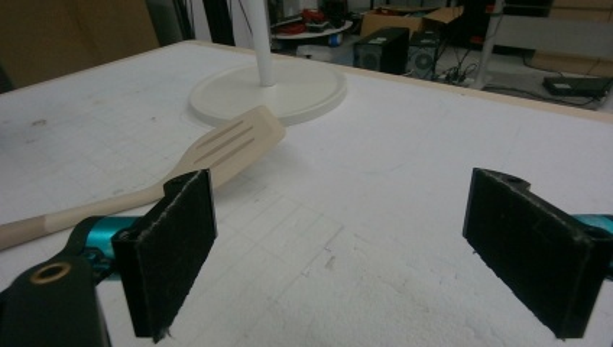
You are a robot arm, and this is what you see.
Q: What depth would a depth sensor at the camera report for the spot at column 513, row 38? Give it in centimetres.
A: The camera is 161.8 cm from the spot at column 513, row 38.
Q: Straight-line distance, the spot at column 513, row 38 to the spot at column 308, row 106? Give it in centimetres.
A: approx 177.0 cm
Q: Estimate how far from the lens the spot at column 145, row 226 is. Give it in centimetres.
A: The camera is 6.5 cm from the spot at column 145, row 226.
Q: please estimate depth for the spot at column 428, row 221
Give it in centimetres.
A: 22.0 cm or so.
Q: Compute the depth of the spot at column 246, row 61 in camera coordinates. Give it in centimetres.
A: The camera is 55.0 cm from the spot at column 246, row 61.
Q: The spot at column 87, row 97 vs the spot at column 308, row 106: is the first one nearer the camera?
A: No
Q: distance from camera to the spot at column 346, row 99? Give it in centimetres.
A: It's about 39.4 cm away.
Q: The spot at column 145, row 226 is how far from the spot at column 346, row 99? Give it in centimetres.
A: Just about 35.5 cm.
